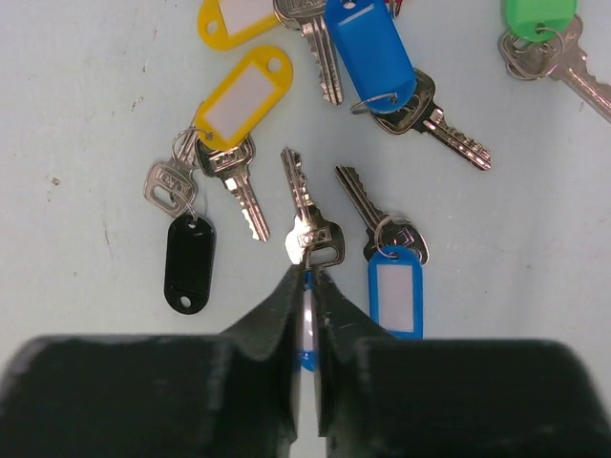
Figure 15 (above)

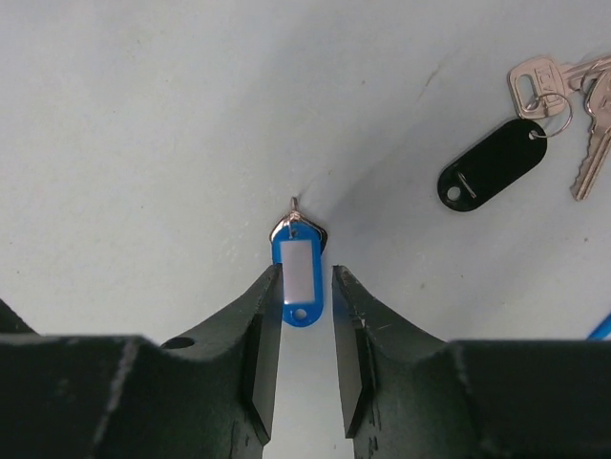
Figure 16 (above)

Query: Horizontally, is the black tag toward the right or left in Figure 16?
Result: Right.
